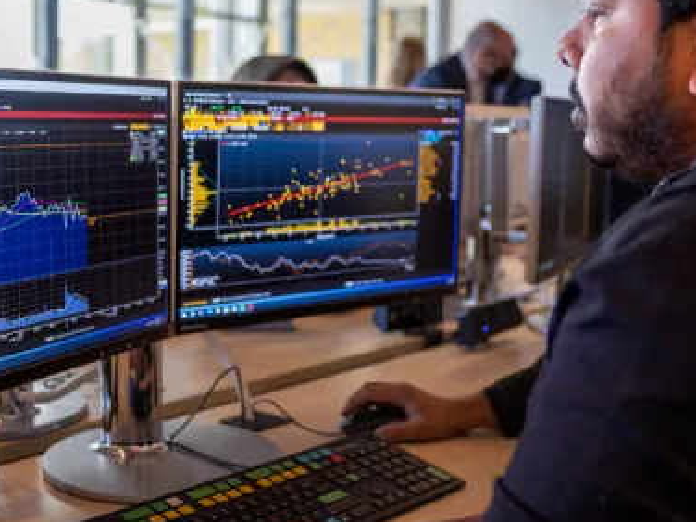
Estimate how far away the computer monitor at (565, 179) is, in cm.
207.2
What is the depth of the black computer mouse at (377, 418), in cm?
149.4
